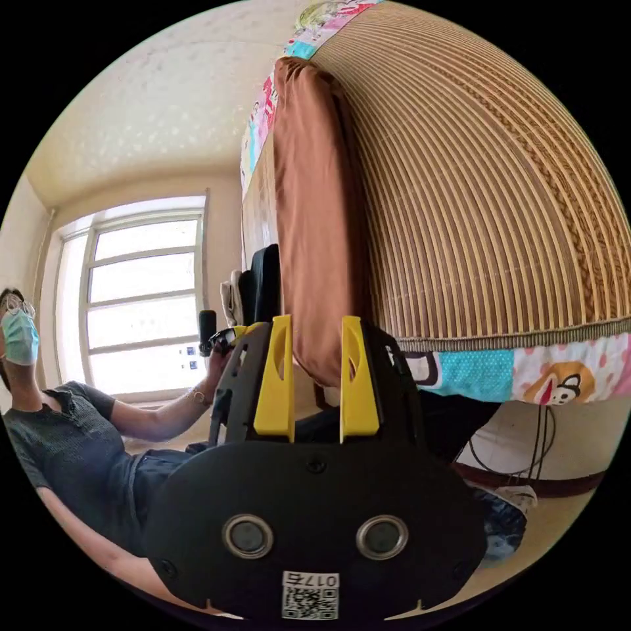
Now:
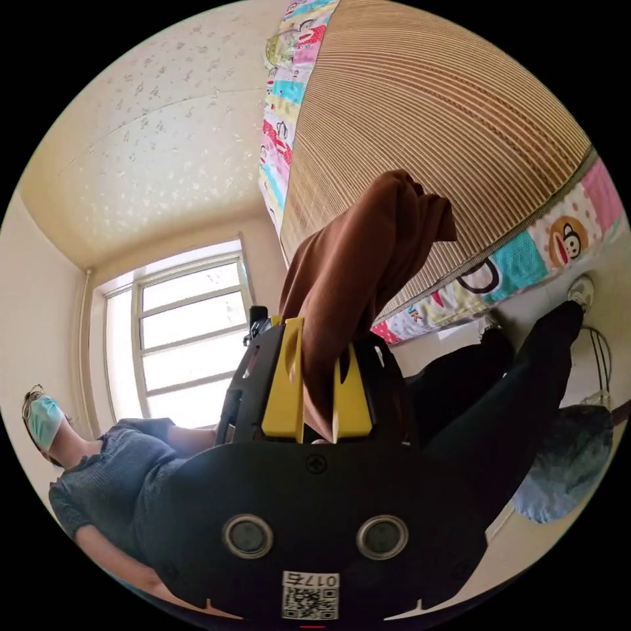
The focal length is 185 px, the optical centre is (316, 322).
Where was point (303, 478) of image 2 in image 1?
on the gripper
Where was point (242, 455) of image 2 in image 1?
on the gripper
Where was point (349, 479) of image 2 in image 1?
on the gripper
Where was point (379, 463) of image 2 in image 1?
on the gripper
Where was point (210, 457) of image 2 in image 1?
on the gripper
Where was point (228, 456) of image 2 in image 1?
on the gripper
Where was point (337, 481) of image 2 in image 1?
on the gripper
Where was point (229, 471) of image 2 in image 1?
on the gripper
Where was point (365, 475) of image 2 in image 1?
on the gripper
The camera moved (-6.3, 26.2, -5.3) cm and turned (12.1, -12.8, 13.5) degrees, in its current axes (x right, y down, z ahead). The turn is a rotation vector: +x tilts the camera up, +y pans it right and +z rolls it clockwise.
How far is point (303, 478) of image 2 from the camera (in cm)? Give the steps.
Same point in image 1: it moves with the camera, so can't triangulate
Depth by eye ≈ 4.1 cm
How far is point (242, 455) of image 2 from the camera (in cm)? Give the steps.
Same point in image 1: it moves with the camera, so can't triangulate
Depth by eye ≈ 4.5 cm
